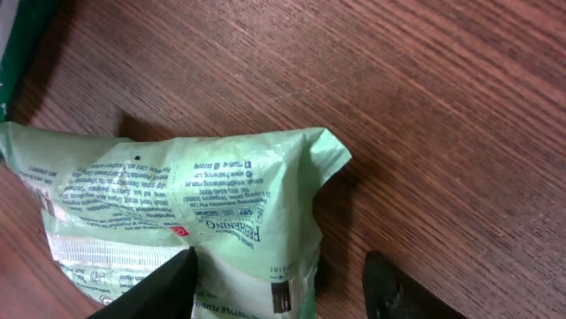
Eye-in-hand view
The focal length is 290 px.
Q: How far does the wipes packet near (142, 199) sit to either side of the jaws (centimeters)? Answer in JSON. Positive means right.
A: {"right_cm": -3.9}
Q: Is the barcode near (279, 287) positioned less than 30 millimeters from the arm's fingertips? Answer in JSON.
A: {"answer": true}
